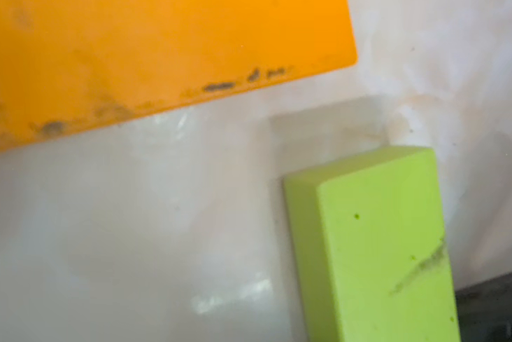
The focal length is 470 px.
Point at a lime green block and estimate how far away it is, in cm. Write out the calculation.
Pixel: (363, 204)
Edges: (308, 334), (456, 311)
Apparent span = √((456 − 308)² + (334 − 311)²) = 150 px
Real span ≈ 3.0 cm
Distance = focal length × real span / apparent span = 470 × 3.0 / 150 = 9.4 cm
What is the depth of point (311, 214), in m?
0.086
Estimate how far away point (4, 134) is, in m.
0.061
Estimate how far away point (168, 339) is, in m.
0.085
